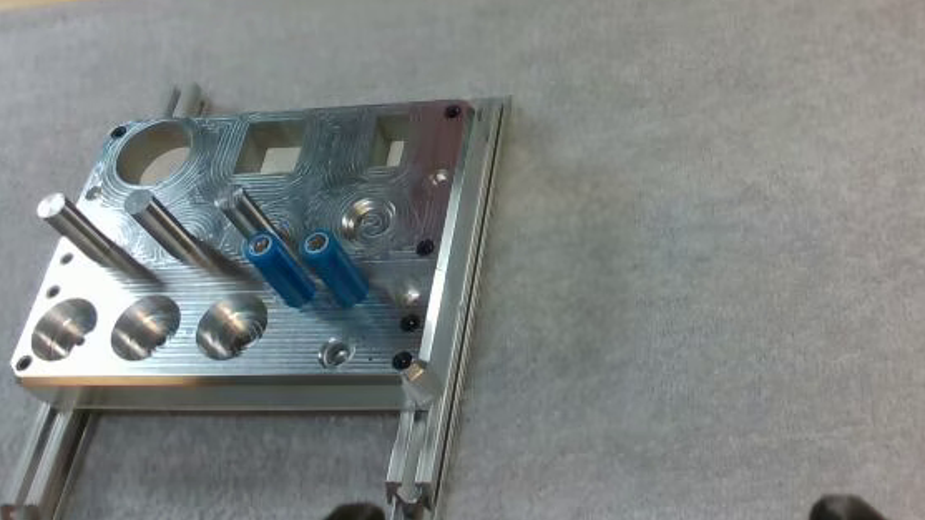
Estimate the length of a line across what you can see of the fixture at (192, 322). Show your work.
Actual size: about 24.6 cm
Endpoints: (28, 315), (468, 334)
Size in the image = sqrt((468 - 28)^2 + (334 - 315)^2) = 440 px
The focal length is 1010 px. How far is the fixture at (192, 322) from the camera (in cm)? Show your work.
Depth = focal length * actual size / size in the image = 1010 * 24.6 / 440 = 56.5 cm
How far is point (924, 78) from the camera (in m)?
0.60
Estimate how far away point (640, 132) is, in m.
0.62
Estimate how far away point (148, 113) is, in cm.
72.3
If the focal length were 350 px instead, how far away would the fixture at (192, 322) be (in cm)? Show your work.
Depth = focal length * actual size / size in the image = 350 * 24.6 / 440 = 19.6 cm
